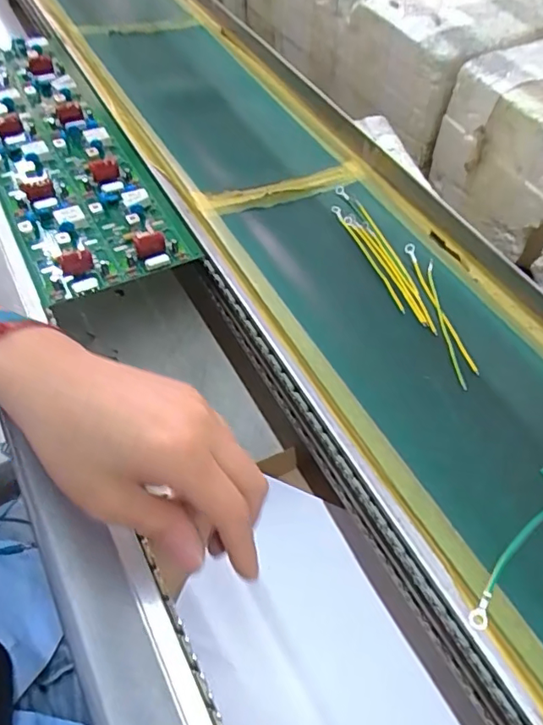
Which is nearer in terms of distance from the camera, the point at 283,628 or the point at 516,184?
the point at 283,628

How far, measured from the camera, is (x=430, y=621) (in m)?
0.312

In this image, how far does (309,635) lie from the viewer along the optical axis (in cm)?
37.0

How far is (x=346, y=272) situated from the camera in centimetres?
44.5

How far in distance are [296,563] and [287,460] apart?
8.0cm

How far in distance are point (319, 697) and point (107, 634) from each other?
15.9cm

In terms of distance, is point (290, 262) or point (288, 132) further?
point (288, 132)

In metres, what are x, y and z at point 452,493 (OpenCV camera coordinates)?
(0.114, 0.083, 0.330)

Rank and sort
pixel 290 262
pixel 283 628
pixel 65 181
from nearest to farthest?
pixel 283 628
pixel 290 262
pixel 65 181

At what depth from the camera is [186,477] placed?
0.759 ft

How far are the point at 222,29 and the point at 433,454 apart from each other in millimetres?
669

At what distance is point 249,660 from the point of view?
358mm

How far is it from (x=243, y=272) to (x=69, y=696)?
34.7 centimetres

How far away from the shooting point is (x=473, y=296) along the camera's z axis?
43.8 centimetres

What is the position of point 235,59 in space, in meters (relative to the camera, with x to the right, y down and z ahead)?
(-0.046, -0.399, 0.707)

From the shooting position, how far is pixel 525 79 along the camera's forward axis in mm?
539

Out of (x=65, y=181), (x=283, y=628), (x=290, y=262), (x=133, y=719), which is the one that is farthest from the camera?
(x=65, y=181)

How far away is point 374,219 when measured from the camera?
490mm

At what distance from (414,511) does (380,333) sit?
0.470 feet

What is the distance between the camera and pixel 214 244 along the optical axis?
0.455m

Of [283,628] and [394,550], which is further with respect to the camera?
[283,628]

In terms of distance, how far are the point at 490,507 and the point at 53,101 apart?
60.4 cm

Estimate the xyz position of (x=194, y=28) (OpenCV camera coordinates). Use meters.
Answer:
(-0.106, -0.468, 0.755)
